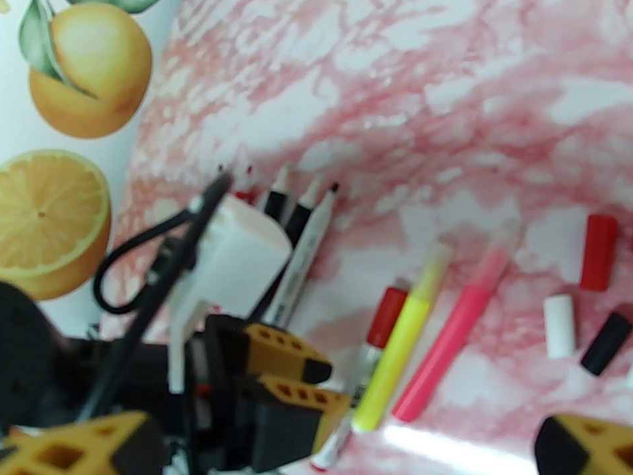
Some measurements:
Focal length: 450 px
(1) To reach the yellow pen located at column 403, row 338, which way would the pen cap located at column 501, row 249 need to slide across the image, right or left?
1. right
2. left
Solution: 2. left
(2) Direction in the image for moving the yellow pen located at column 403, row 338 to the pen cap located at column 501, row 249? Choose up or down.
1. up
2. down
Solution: 1. up
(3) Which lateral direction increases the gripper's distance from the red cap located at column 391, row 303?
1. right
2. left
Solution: 2. left
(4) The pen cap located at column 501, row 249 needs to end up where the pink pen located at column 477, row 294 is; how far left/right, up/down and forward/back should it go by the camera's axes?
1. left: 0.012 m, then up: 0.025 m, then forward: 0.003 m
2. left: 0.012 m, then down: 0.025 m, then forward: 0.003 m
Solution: 2. left: 0.012 m, then down: 0.025 m, then forward: 0.003 m
